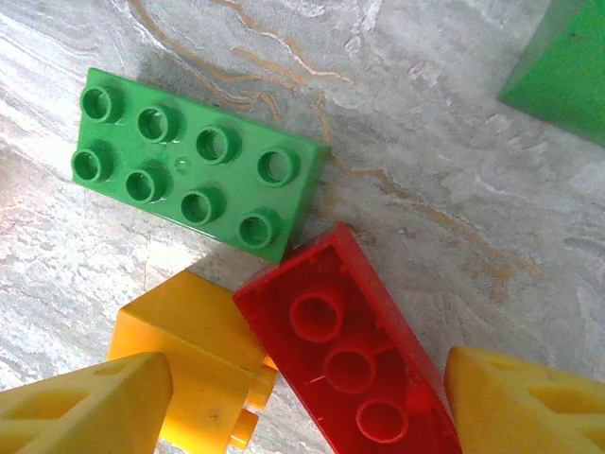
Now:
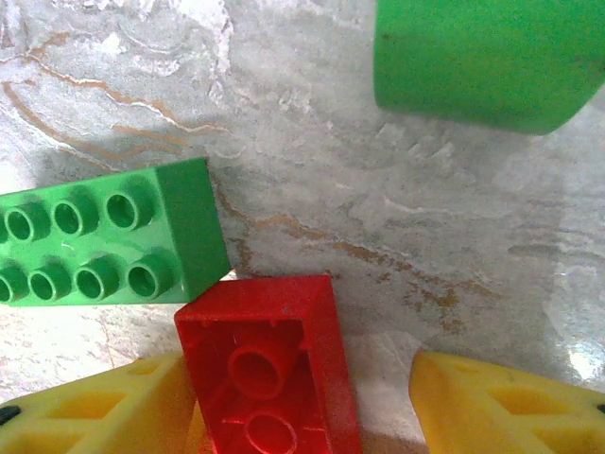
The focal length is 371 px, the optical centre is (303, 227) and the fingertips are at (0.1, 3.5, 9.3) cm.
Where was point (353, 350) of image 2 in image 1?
[404, 304]
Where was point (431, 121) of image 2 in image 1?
[536, 121]
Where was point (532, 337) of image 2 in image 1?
[561, 315]
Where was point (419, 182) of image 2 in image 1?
[509, 168]
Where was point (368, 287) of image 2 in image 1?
[436, 249]
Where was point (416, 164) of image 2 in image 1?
[512, 153]
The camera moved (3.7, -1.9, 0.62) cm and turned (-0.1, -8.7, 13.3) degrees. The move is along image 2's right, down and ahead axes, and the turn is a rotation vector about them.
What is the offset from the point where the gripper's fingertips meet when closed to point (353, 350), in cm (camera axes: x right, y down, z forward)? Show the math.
Match in image 1: (404, 304)
Lens distortion: small
With the camera's turn undone = (404, 304) rotated by (0.1, 8.7, -13.3) degrees = (483, 274)
Parallax in x = 483 - 353 = 130 px
Pixels from centre = 483 - 303 = 180 px
Depth = (focal length * move right - pixels from centre * move ahead) / parallax = (371 * 3.7 - 180 * 0.62) / 130 = (1372.7 - 111.6) / 130 = 1261.1 / 130 = 9.7 cm
Right of the camera = (x - centre x) * depth / focal length = (353 - 303) * 9.7 / 371 = 1.3 cm
Down from the camera = (y - centre y) * depth / focal length = (350 - 227) * 9.7 / 371 = 3.2 cm
Offset = (right, down, depth) - fingertips = (1.3, 3.2, 9.7) - (0.1, 3.5, 9.3) = (1.2, -0.3, 0.4) cm
Between the fingers? yes
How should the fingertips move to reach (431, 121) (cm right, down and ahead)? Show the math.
Match in image 1: (536, 121)
Lens distortion: small
With the camera's turn undone = (536, 121) rotated by (0.1, 8.7, -13.3) degrees = (587, 45)
Parallax in x = 587 - 431 = 156 px
Pixels from centre = 587 - 303 = 284 px
Depth = (focal length * move right - pixels from centre * move ahead) / parallax = (371 * 3.7 - 284 * 0.62) / 156 = (1372.7 - 176.08) / 156 = 1196.62 / 156 = 7.7 cm
Right of the camera = (x - centre x) * depth / focal length = (431 - 303) * 7.7 / 371 = 2.7 cm
Down from the camera = (y - centre y) * depth / focal length = (121 - 227) * 7.7 / 371 = -2.2 cm
Offset = (right, down, depth) - fingertips = (2.7, -2.2, 7.7) - (0.1, 3.5, 9.3) = (2.6, -5.7, -1.6) cm
Between the fingers? no
